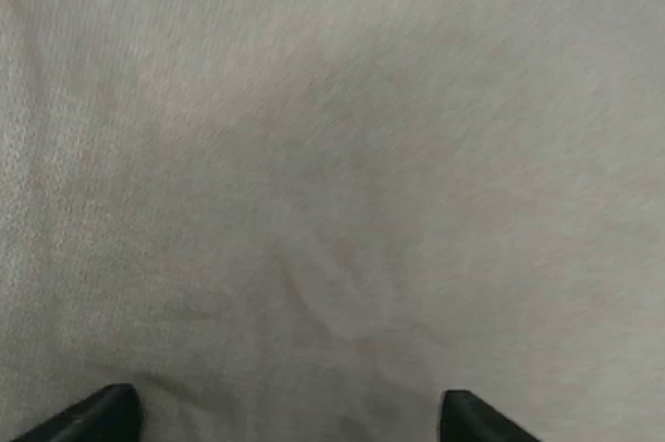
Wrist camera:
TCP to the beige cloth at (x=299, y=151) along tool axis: 4.8cm
